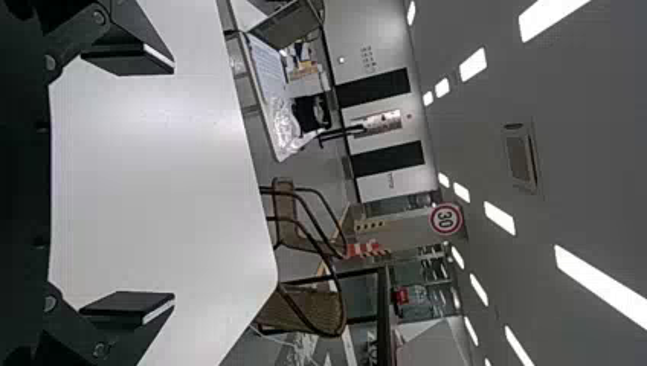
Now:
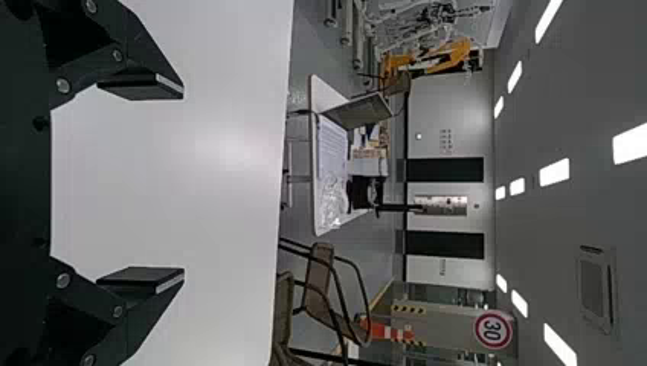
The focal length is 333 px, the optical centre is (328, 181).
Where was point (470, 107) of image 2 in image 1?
[385, 19]
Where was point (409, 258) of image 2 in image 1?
[359, 180]
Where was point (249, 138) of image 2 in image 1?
[191, 45]
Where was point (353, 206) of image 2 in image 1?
[303, 129]
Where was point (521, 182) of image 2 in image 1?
[444, 82]
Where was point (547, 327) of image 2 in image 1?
[486, 204]
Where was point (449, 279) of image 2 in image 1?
[398, 190]
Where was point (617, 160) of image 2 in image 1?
[524, 38]
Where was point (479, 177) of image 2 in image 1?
[406, 88]
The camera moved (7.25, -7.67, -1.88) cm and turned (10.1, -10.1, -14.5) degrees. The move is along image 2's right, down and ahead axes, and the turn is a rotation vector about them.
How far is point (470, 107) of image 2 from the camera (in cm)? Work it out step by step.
In image 1: (385, 19)
Lens distortion: small
Corrected for the turn = (385, 19) rotated by (-10.1, 10.1, 14.5) degrees = (474, 105)
Parallax in x = 474 − 470 = 4 px, too small to triangulate
Depth ≈ 959.3 cm
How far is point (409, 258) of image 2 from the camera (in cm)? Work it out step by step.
In image 1: (359, 180)
Lens distortion: small
Corrected for the turn = (359, 180) rotated by (-10.1, 10.1, 14.5) degrees = (412, 256)
Parallax in x = 412 − 409 = 3 px, too small to triangulate
Depth ≈ 1024.3 cm
